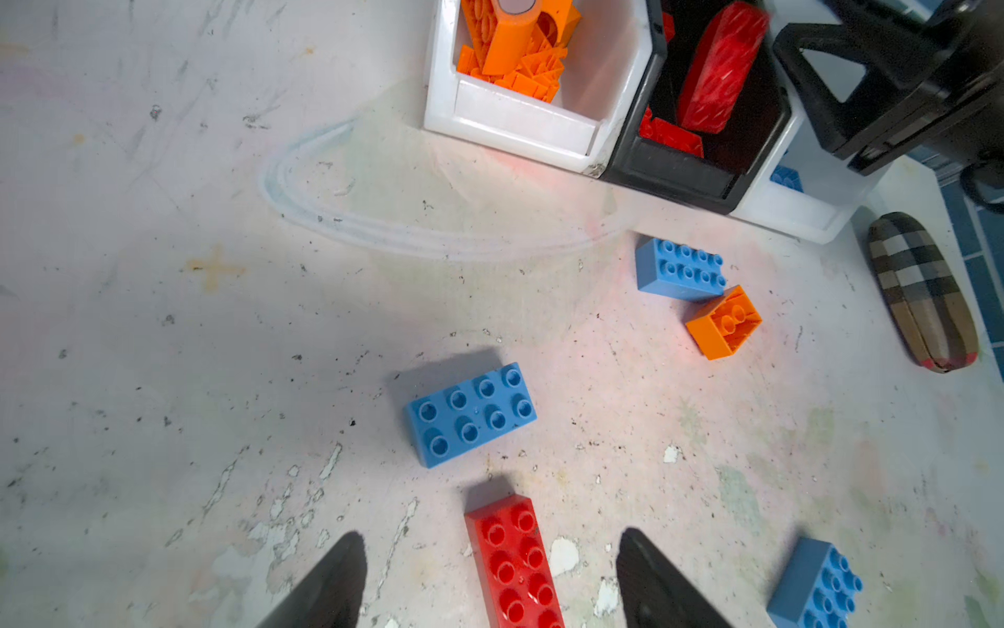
How long is the blue lego near x=472, y=413, as best you can tell? [centimeters] Answer: 6.4 centimetres
In this image, is the blue lego near x=472, y=413 narrower than 7 centimetres? (Y/N) Answer: Y
Which is at a greater distance from the camera, the blue brick near x=677, y=271 or the red lego near x=517, y=585? Answer: the blue brick
So how far is the blue brick near x=677, y=271 from the blue lego near x=472, y=413? [centimeters] Answer: 18.0 centimetres
Looking at this photo, what's the depth of the blue lego near x=472, y=413? [centimeters] Answer: 17.9 centimetres
